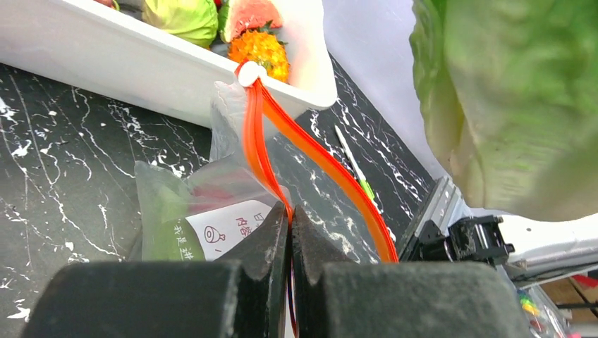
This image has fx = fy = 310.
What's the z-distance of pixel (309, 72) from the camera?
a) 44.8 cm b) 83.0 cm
a)
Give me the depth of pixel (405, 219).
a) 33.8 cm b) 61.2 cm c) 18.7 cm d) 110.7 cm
b)
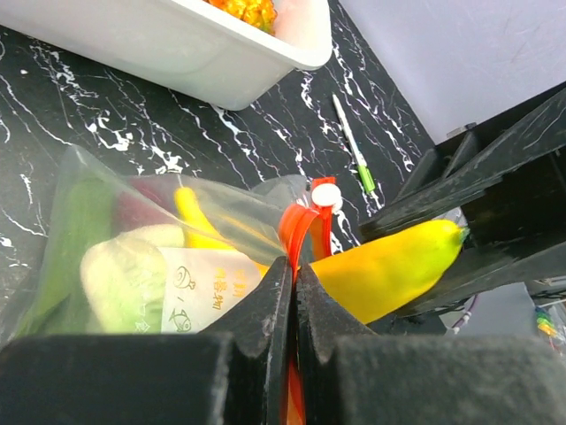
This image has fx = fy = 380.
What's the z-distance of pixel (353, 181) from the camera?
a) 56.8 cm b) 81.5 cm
a)
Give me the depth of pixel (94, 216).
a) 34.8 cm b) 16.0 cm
a)
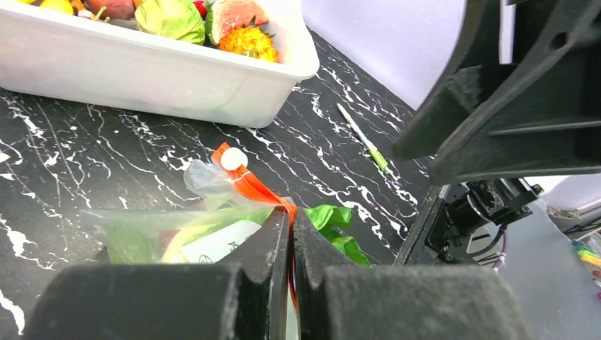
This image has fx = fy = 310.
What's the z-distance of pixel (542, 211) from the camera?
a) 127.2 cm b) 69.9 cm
b)
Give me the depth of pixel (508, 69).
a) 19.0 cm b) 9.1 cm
a)
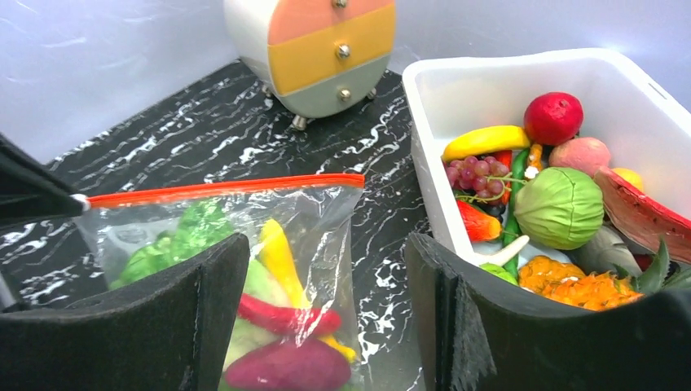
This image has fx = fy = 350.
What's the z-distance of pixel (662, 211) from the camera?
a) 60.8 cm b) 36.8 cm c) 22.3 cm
b)
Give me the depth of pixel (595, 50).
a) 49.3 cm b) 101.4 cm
a)
